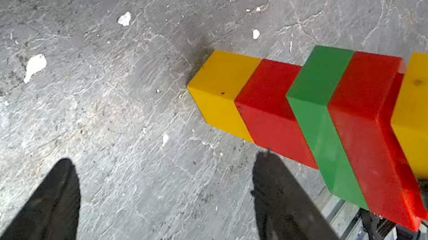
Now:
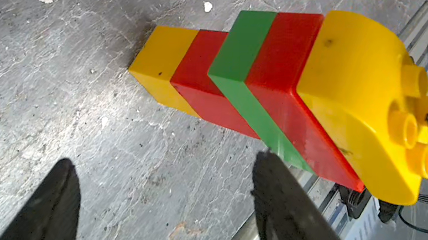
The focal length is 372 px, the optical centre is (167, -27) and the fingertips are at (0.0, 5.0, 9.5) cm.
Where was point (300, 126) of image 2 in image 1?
[373, 154]
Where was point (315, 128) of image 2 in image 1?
[390, 157]
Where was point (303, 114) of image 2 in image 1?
[383, 143]
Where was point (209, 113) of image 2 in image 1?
[264, 136]
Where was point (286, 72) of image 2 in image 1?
[371, 104]
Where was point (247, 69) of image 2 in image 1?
[328, 98]
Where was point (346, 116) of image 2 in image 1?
out of view
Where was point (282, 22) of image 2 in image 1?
[362, 60]
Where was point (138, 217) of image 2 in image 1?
[188, 231]
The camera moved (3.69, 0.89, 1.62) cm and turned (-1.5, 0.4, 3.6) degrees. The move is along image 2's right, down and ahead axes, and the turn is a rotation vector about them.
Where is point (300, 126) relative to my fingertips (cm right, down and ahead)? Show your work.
Same point in image 1: (373, 154)
Lens distortion: small
With the camera's turn undone = (373, 154) rotated by (1.5, -0.4, -3.6) degrees = (378, 129)
Shift in x = 378 − 300 = 78 px
Pixels from centre = 378 − 167 = 211 px
Depth = (focal length × move right − pixels from centre × move ahead) / shift = (372 × 3.69 − 211 × 1.62) / 78 = (1372.68 − 341.82) / 78 = 1030.86 / 78 = 13.2 cm
Right of the camera ≈ 4.7 cm
Down from the camera ≈ 5.1 cm
From the fingertips = (right, down, depth) − fingertips = (4.7, 5.1, 13.2) − (0.0, 5.0, 9.5) = (4.7, 0.1, 3.7) cm
Between the fingers? no
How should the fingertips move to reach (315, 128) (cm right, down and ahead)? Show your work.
Same point in image 1: (390, 157)
Lens distortion: small
With the camera's turn undone = (390, 157) rotated by (1.5, -0.4, -3.6) degrees = (394, 130)
Shift in x = 394 − 315 = 79 px
Pixels from centre = 394 − 167 = 227 px
Depth = (focal length × move right − pixels from centre × move ahead) / shift = (372 × 3.69 − 227 × 1.62) / 79 = (1372.68 − 367.74) / 79 = 1004.94 / 79 = 12.7 cm
Right of the camera ≈ 5.1 cm
Down from the camera ≈ 5.0 cm
From the fingertips = (right, down, depth) − fingertips = (5.1, 5.0, 12.7) − (0.0, 5.0, 9.5) = (5.1, 0.0, 3.2) cm
Between the fingers? no
